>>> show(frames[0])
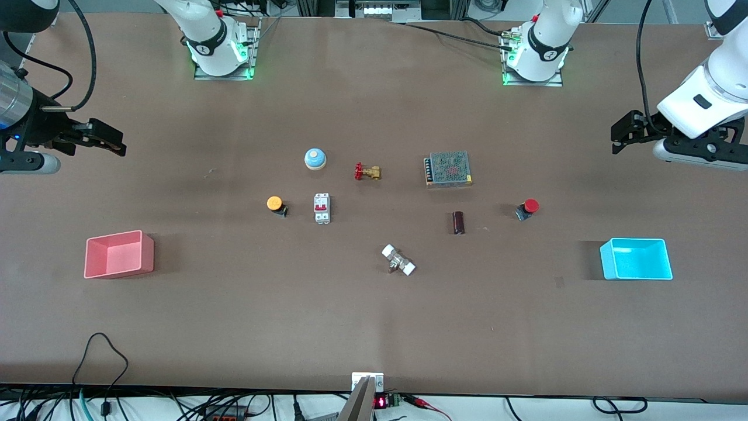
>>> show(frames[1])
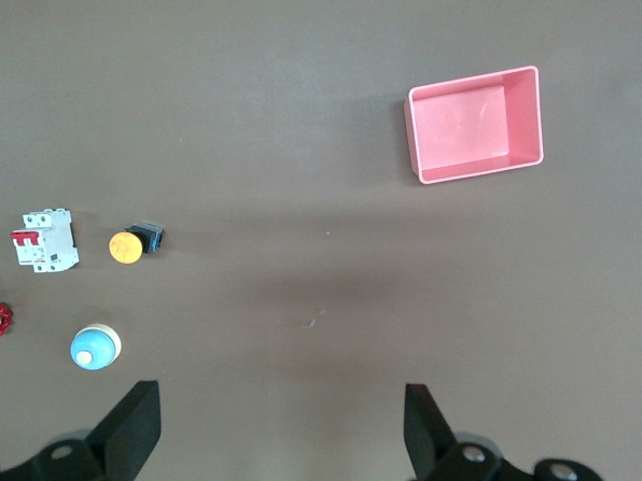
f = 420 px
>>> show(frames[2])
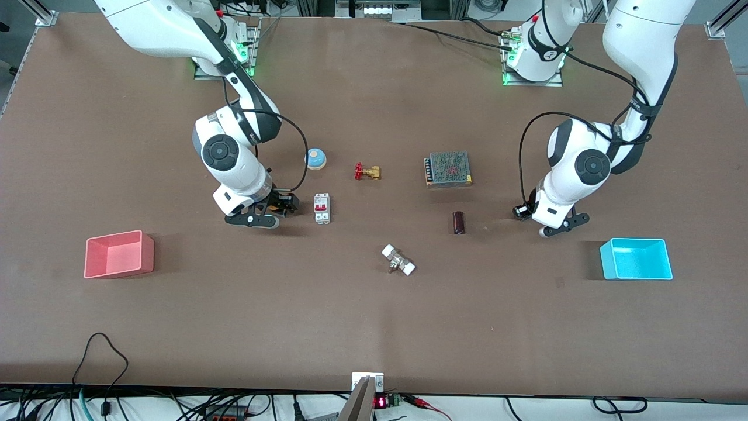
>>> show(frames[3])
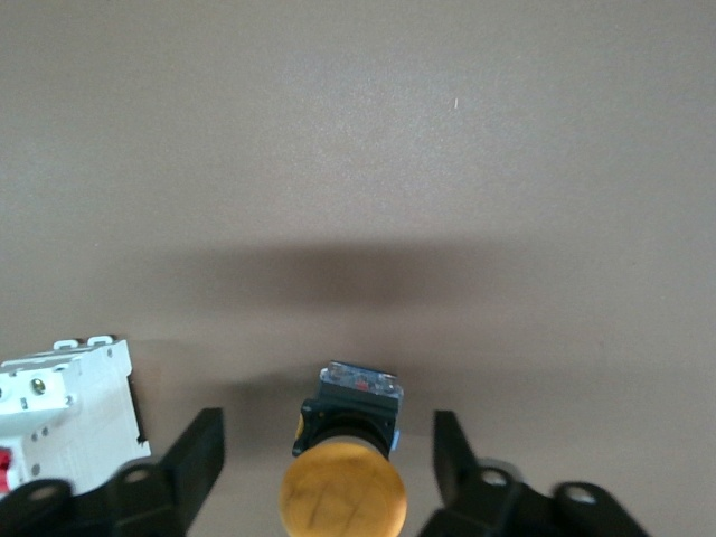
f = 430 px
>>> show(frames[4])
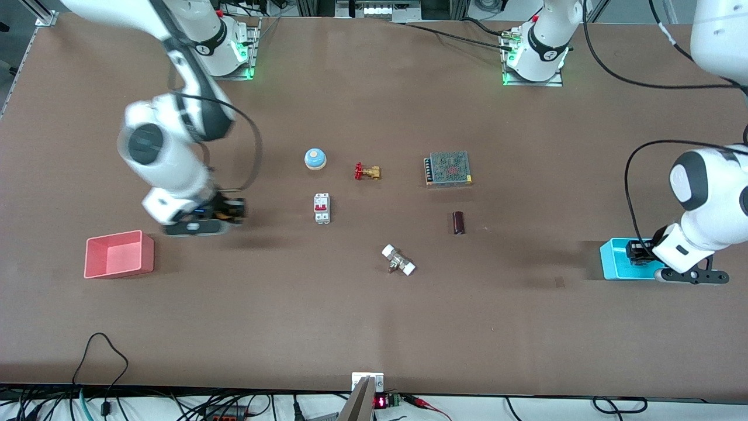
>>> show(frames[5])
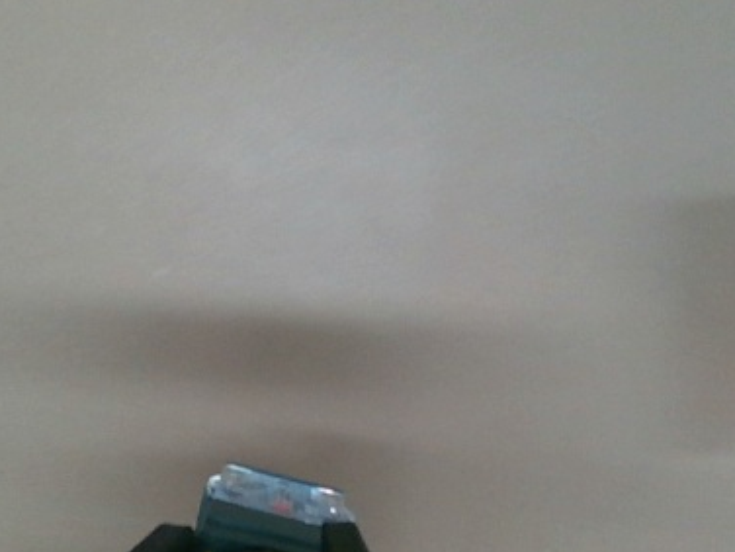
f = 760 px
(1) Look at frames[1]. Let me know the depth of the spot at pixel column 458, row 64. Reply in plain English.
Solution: The range from the camera to the spot at pixel column 458, row 64 is 20.6 inches.
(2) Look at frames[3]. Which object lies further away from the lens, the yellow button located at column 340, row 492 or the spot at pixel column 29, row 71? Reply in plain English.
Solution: Between the yellow button located at column 340, row 492 and the spot at pixel column 29, row 71, the one lying at greater depth is the spot at pixel column 29, row 71.
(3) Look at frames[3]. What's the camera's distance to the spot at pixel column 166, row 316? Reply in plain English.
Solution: The depth of the spot at pixel column 166, row 316 is 7.9 inches.
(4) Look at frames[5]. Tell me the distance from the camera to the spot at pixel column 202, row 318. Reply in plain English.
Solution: The estimated depth of the spot at pixel column 202, row 318 from the camera is 12.4 inches.
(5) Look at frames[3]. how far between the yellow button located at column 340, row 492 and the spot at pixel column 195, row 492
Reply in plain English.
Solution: As the crow flies, the yellow button located at column 340, row 492 to the spot at pixel column 195, row 492 is 1.7 inches.
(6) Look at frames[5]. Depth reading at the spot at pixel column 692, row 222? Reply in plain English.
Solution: Along the camera's viewing axis, the spot at pixel column 692, row 222 is 13.1 inches out.
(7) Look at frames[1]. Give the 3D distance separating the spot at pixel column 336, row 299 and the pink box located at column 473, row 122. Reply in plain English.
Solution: From the spot at pixel column 336, row 299 to the pink box located at column 473, row 122 it is 11.7 inches.
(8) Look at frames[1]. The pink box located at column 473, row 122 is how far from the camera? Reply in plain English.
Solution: Measured from the camera, the pink box located at column 473, row 122 is 21.1 inches away.
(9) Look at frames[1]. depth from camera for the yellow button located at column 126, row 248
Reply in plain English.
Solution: The z-distance from the camera to the yellow button located at column 126, row 248 is 19.4 inches.
